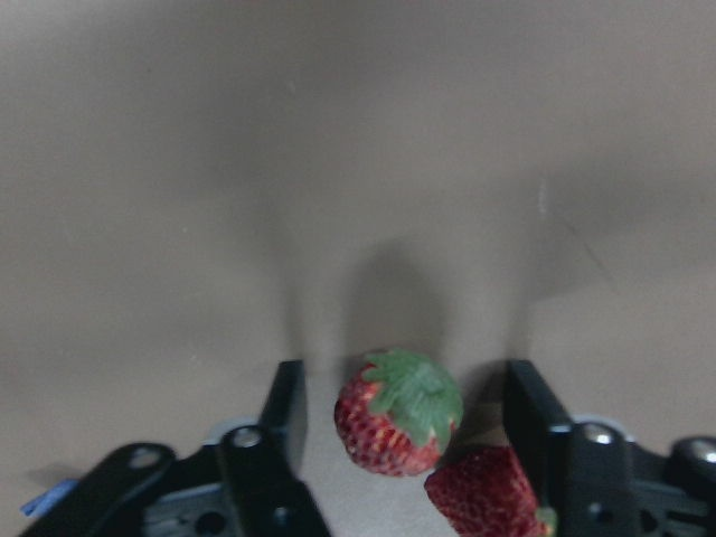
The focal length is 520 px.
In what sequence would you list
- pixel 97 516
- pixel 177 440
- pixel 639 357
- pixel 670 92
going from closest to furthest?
1. pixel 97 516
2. pixel 670 92
3. pixel 639 357
4. pixel 177 440

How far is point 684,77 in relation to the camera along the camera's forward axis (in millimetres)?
124

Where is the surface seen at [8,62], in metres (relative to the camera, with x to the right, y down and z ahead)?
(-0.093, -0.053, 0.135)

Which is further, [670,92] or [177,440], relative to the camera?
[177,440]

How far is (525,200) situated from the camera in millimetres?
136

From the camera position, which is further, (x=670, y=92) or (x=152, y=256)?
(x=152, y=256)

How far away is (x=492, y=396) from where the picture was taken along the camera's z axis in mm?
155

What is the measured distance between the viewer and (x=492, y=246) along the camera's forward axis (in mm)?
141

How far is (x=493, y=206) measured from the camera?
13.7cm

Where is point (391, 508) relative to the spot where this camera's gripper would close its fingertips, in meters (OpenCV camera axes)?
(-0.004, 0.041, 0.014)

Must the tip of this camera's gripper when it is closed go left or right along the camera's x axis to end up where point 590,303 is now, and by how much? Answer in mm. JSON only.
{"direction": "right", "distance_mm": 50}

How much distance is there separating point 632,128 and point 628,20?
0.025 meters

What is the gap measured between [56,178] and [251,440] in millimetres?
94

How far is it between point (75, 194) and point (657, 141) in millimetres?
154

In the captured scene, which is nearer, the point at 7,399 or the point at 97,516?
the point at 97,516

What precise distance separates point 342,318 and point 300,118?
57 millimetres

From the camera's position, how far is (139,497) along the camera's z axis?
0.301 feet

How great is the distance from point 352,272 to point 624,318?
0.076 m

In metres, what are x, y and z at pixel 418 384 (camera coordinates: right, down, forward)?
(0.013, 0.030, 0.133)

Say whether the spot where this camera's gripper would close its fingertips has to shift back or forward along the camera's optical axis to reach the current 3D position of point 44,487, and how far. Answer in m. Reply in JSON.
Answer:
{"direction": "forward", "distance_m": 0.022}

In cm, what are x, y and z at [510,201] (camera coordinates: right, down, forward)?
(3.7, -1.7, 13.6)

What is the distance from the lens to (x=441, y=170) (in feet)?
0.443

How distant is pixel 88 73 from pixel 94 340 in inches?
3.07

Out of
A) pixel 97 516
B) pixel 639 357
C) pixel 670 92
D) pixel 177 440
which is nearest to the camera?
pixel 97 516

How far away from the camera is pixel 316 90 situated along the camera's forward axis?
131mm

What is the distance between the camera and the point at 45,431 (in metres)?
0.173

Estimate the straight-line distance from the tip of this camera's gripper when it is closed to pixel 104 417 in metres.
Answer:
0.098
